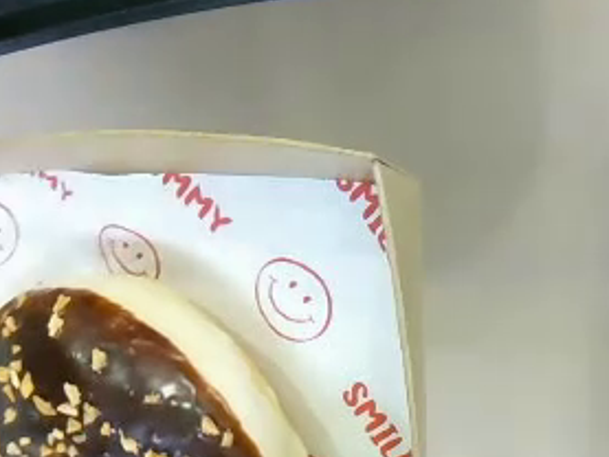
1. what is distance of the cardboard box at (x=368, y=258) to the camera
0.141 m
2. Tell me: point (x=561, y=368) or point (x=225, y=414), which is nearer the camera?
point (x=225, y=414)
3. Estimate, in the real 3D scene, the distance from point (x=234, y=418) to the cardboard box at (x=368, y=258).
0.037 m
4. Which object has the greater depth, point (x=596, y=3) or point (x=36, y=389)?
point (x=596, y=3)
